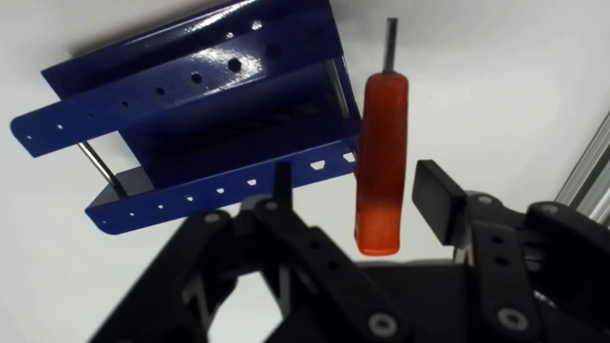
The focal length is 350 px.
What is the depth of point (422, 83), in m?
0.262
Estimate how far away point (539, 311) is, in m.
0.072
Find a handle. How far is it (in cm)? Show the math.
Location: (381, 167)
Opposite edges: (356, 161), (405, 165)
Apparent span = √((405 - 356)² + (165 - 161)²) = 49 px
Actual span ≈ 2.2 cm
Distance = focal length × actual span / apparent span = 350 × 2.2 / 49 = 15.7 cm
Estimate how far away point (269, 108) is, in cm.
25.9
